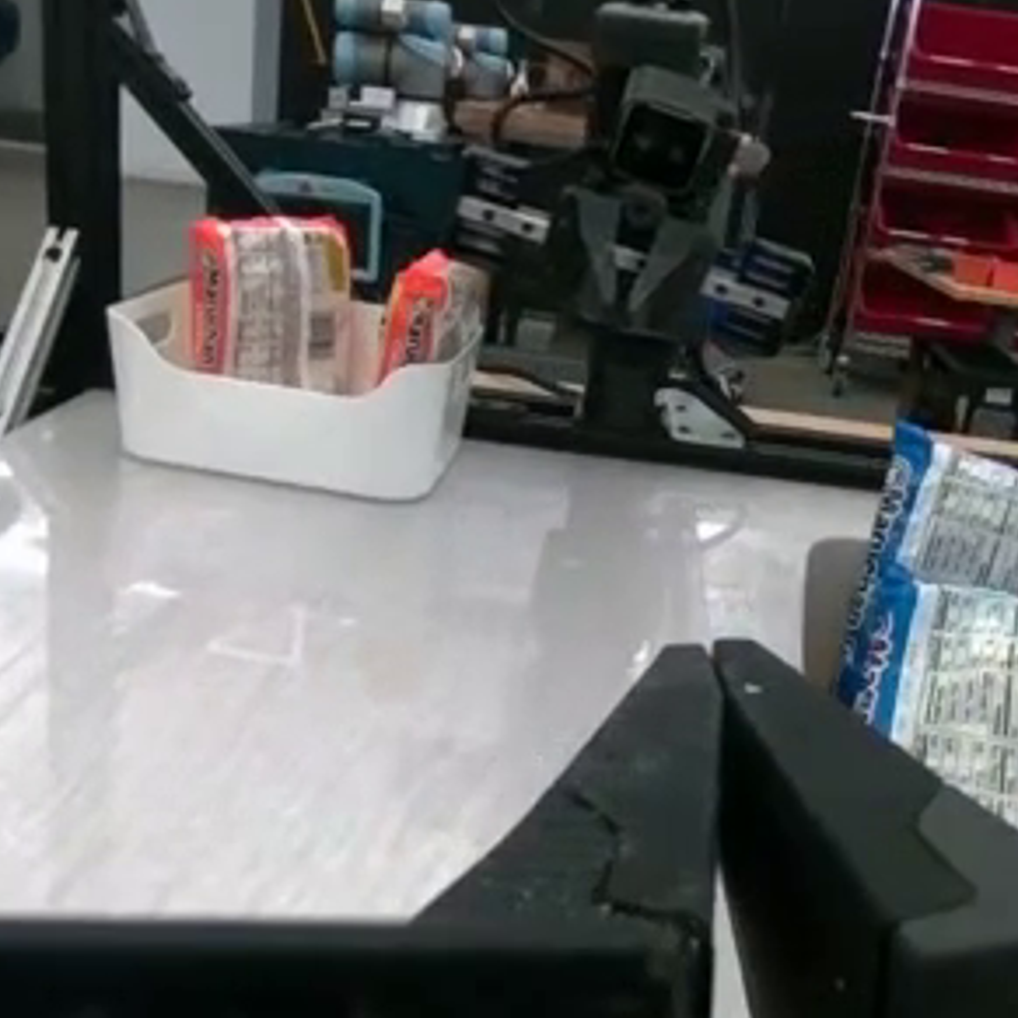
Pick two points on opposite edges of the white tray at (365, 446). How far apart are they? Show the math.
True size: about 18.9 cm
Opposite edges: (114, 361), (461, 427)
Apparent size = sqrt((461 - 114)^2 + (427 - 361)^2) = 353 px
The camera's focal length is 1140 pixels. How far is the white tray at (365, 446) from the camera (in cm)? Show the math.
Depth = focal length * true size / apparent size = 1140 * 18.9 / 353 = 61.0 cm
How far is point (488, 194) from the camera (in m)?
0.575
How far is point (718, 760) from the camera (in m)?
0.079
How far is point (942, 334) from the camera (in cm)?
333.1
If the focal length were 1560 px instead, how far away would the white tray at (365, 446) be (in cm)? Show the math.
Depth = focal length * true size / apparent size = 1560 * 18.9 / 353 = 83.5 cm
